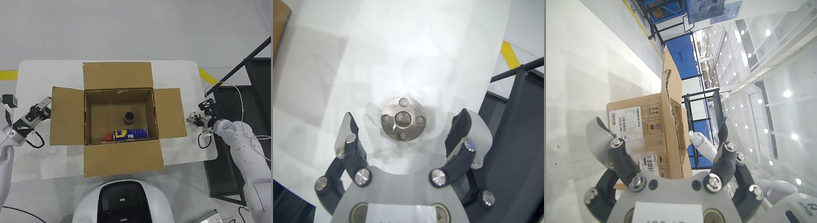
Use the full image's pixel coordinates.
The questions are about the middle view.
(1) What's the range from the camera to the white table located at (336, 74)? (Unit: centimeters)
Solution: Roughly 15.3 cm from the viewpoint.
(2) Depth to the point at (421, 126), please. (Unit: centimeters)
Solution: About 12.1 cm.
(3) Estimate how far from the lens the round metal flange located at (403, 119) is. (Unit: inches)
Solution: 4.9 in.
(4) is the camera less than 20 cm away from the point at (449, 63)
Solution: Yes
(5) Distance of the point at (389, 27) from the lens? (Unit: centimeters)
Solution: About 14.0 cm from the camera.
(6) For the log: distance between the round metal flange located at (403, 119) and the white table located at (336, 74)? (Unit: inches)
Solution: ~4.9 in
